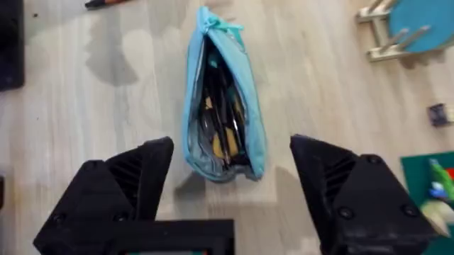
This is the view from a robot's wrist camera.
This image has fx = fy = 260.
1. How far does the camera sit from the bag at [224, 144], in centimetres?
34.1 centimetres
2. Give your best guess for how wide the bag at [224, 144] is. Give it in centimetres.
8.4 centimetres
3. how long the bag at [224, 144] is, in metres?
0.196 metres
